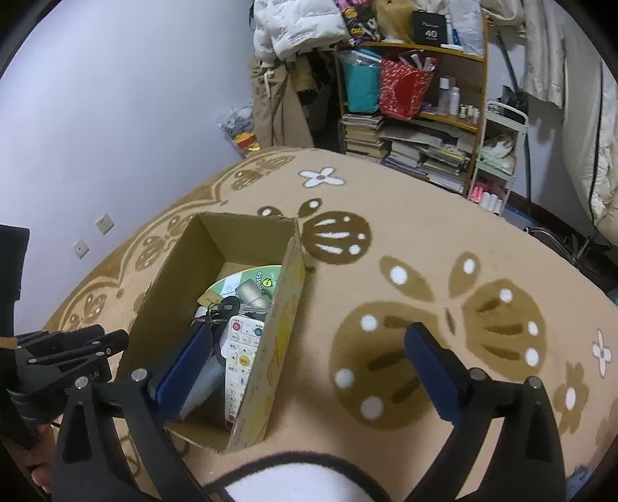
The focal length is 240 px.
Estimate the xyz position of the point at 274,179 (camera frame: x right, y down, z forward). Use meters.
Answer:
(-0.074, -0.175, 0.522)

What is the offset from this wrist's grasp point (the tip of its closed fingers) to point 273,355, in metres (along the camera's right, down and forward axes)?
(-0.034, 0.060, 0.088)

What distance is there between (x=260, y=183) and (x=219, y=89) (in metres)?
1.013

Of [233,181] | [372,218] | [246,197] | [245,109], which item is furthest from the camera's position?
[245,109]

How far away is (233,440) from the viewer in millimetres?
132

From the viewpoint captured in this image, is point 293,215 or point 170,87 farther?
point 170,87

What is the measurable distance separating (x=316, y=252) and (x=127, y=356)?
294mm

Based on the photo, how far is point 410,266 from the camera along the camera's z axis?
324mm

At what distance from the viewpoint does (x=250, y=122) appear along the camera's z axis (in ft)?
3.787

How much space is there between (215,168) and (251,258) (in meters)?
1.175

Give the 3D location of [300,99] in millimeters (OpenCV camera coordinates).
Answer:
(-35, -838, 1074)

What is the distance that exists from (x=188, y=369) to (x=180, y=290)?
21.9 centimetres

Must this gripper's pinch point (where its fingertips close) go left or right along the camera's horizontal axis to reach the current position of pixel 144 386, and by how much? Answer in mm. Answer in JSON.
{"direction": "left", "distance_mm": 58}

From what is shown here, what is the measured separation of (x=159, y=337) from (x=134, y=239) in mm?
385

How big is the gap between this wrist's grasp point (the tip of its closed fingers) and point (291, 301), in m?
0.145

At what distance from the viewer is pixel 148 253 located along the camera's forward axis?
433 millimetres

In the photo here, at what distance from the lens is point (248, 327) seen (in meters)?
0.212

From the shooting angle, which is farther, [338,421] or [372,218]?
[372,218]

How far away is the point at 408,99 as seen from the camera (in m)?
0.743

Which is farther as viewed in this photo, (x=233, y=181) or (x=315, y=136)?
(x=315, y=136)

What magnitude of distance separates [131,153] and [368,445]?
4.568ft

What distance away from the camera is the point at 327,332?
284 mm

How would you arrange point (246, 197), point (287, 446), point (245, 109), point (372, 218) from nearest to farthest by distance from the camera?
1. point (287, 446)
2. point (372, 218)
3. point (246, 197)
4. point (245, 109)

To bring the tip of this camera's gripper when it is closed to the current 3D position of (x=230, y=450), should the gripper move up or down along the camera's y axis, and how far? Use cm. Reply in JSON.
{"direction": "down", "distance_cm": 11.1}

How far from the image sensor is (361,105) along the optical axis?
92.7 centimetres

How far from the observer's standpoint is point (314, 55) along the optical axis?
90.1 cm

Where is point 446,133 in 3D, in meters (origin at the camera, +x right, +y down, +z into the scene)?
(0.649, -0.571, 0.863)
